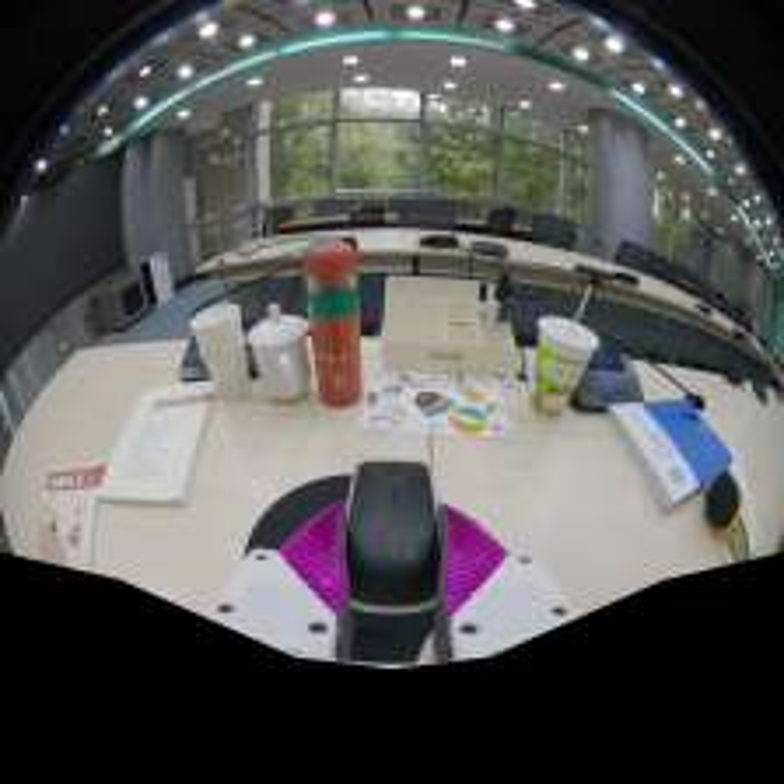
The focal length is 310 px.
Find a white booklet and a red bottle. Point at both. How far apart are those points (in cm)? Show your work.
White booklet: at (152, 456), depth ≈ 32.6 cm
Red bottle: at (330, 267), depth ≈ 32.8 cm
Difference in the image plane ≈ 35.9 cm
Depth difference = 32.8 − 32.6 = 0.2 cm
Total distance = √(difference in the image plane² + depth difference²) = √(35.9² + 0.2²) = 35.9 cm
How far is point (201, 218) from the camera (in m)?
3.844
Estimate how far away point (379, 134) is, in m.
3.420
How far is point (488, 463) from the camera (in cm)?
35.8
